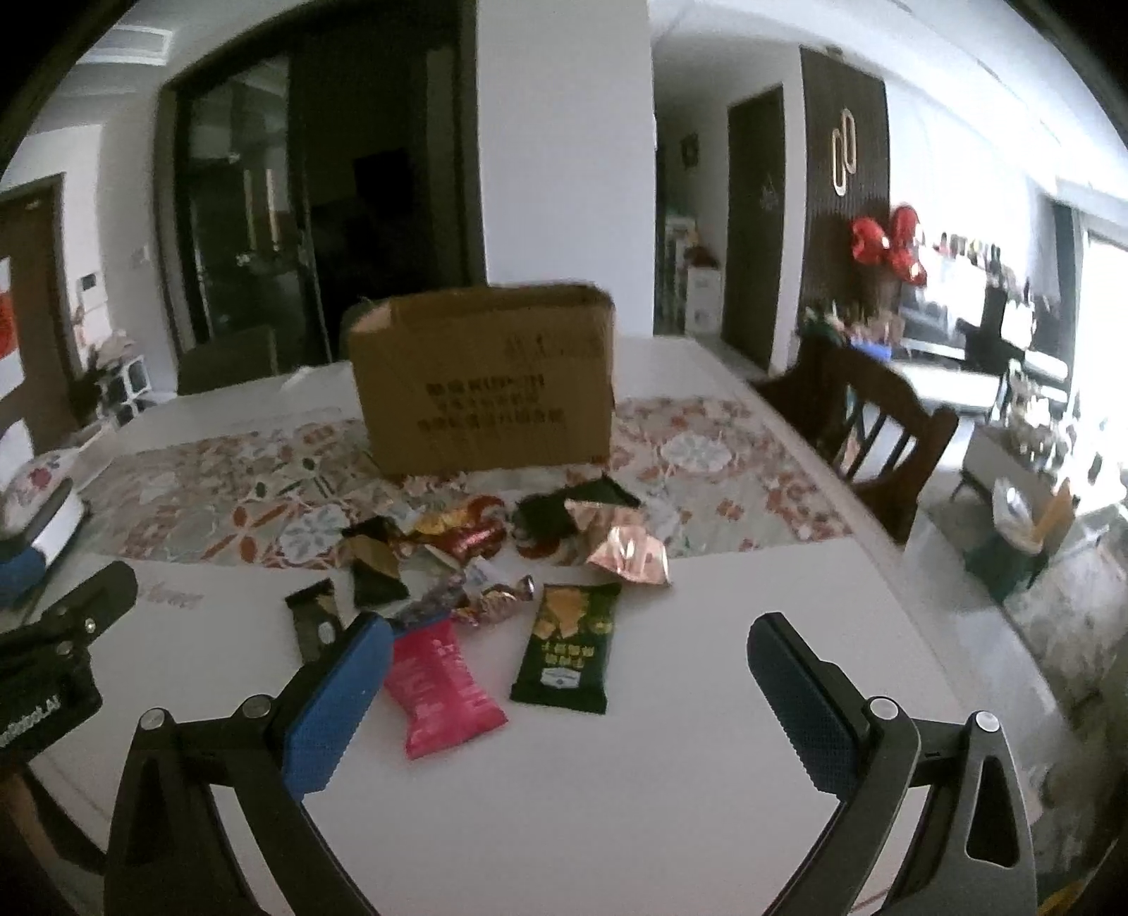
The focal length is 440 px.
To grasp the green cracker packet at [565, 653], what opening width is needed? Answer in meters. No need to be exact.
around 0.05 m
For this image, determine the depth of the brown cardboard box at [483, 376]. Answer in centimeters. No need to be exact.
around 35 cm
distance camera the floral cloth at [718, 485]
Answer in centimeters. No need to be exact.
around 38 cm
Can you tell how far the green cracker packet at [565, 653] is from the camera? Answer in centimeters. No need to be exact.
around 23 cm
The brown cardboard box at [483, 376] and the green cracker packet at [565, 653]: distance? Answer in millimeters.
around 233 mm
